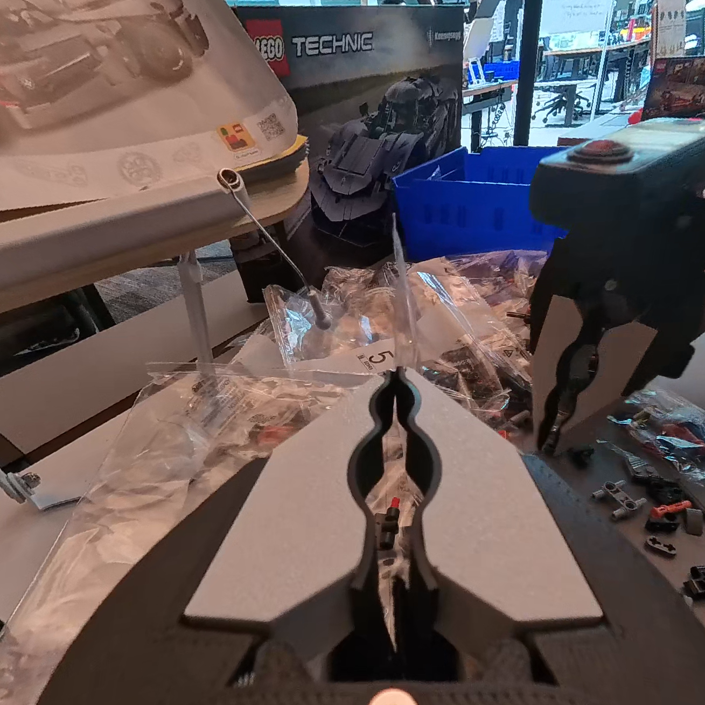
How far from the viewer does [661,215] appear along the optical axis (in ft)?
0.703

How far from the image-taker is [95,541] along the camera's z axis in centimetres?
27.2

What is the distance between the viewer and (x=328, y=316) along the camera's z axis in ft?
1.361

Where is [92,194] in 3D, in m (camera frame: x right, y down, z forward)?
(-0.116, -0.068, 0.227)

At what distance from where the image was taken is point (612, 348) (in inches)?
9.35

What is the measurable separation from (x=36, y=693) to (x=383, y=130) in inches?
23.62

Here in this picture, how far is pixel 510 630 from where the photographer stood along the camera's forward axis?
55 millimetres

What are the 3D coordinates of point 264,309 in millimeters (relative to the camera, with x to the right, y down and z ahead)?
(-99, -43, 542)

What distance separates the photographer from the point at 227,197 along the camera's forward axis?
253 mm

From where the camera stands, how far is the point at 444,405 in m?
0.110

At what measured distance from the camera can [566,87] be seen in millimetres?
5207

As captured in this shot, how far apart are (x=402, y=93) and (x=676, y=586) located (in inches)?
23.47

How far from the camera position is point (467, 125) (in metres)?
4.088

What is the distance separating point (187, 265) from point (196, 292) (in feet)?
0.062

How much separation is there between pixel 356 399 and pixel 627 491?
0.227 meters

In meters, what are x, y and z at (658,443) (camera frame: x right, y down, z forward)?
(0.206, 0.062, 0.264)
